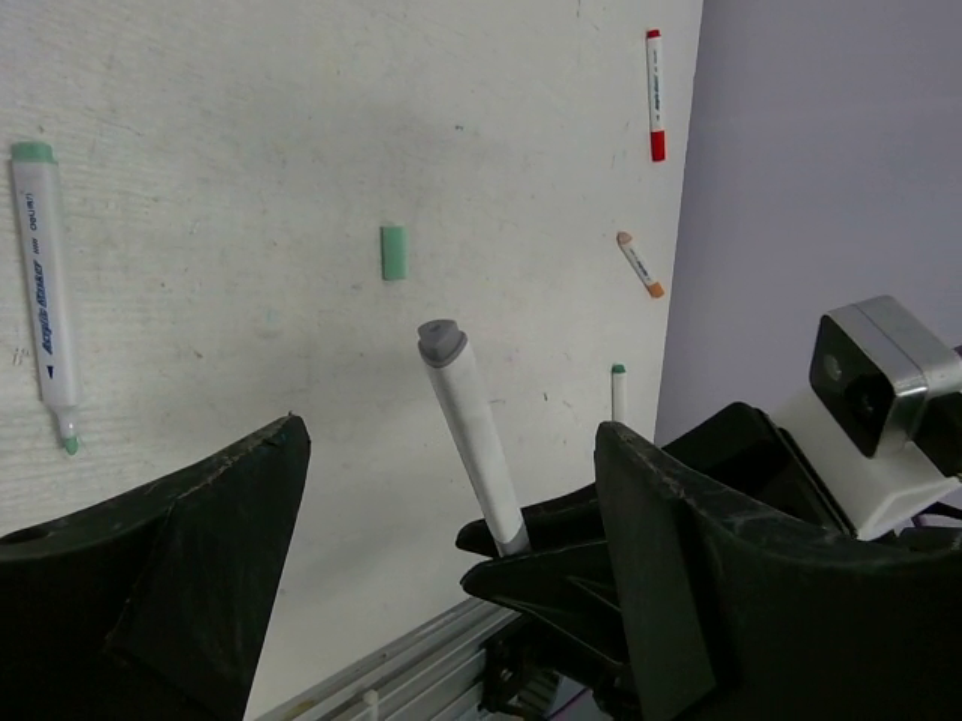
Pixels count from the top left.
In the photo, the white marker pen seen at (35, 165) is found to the left of the gripper.
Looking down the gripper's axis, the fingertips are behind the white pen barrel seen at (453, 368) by 1 centimetre.
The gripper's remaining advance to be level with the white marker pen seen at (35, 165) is 9 centimetres.
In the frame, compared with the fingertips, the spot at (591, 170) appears higher.
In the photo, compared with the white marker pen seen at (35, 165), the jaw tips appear lower.
